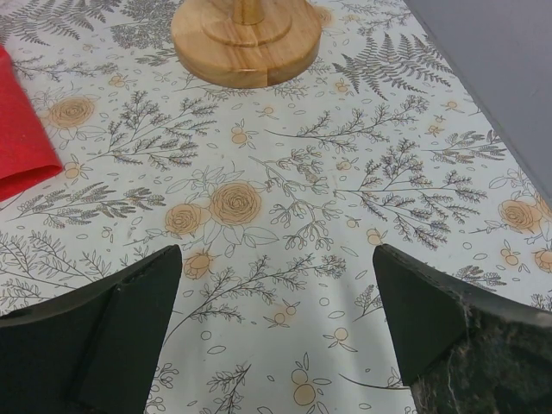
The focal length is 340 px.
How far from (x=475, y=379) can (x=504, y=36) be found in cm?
38.4

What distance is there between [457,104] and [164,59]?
29.7 cm

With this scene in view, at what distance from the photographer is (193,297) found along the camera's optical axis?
225 mm

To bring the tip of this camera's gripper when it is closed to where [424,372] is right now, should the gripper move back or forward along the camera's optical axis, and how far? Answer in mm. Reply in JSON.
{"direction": "back", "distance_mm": 50}

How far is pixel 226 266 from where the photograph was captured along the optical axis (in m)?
0.24

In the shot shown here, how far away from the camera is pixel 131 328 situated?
3.99 inches

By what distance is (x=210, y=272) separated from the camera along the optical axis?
23.5 centimetres

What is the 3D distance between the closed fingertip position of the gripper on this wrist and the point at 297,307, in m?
0.09

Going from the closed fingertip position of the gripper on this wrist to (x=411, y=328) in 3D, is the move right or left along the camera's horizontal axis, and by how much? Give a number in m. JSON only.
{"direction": "right", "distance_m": 0.044}

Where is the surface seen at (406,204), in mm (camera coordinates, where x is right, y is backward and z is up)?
(101, -267, 5)

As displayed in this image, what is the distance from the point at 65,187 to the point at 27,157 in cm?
3.4

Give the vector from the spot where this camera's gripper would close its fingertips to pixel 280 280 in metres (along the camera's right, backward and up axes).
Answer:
(0.002, -0.084, -0.029)

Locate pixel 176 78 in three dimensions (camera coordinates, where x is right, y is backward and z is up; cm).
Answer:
(-10.1, -33.1, 13.0)

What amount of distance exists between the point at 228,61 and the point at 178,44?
59 millimetres

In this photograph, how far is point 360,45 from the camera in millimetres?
366

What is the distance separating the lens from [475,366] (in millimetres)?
74

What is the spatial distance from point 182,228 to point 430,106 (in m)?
0.26

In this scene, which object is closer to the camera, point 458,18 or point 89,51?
point 89,51

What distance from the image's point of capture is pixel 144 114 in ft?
1.01

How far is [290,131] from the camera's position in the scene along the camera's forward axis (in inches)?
11.84

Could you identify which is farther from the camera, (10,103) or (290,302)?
(10,103)

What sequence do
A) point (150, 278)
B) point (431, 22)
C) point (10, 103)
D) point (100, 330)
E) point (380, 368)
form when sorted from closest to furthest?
point (100, 330), point (150, 278), point (380, 368), point (10, 103), point (431, 22)

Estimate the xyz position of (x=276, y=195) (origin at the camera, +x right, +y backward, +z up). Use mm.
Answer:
(-2, -267, 12)

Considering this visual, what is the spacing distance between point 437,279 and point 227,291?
0.505 ft

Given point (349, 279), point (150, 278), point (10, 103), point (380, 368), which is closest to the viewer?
point (150, 278)

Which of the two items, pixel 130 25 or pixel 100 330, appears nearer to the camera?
pixel 100 330

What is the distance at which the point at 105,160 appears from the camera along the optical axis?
0.28 meters
